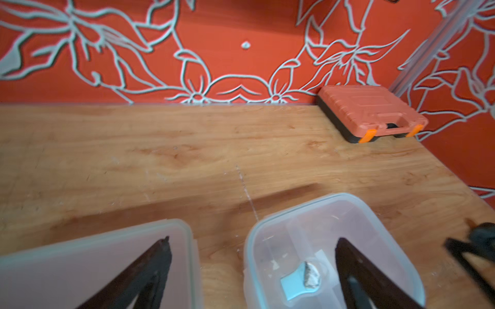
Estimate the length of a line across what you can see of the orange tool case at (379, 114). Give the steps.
True size ≈ 27.3 cm
Edge pixels: (325, 114), (420, 114)
Size in the image = 420 - 325 = 95 px
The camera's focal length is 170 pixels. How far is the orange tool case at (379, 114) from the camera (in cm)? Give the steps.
Depth = focal length · true size / size in the image = 170 · 27.3 / 95 = 48.9 cm
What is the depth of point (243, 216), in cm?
28.7
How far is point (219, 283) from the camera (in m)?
0.226
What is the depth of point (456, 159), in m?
0.507
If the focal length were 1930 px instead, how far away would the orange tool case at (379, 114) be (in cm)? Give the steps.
Depth = focal length · true size / size in the image = 1930 · 27.3 / 95 = 554.6 cm
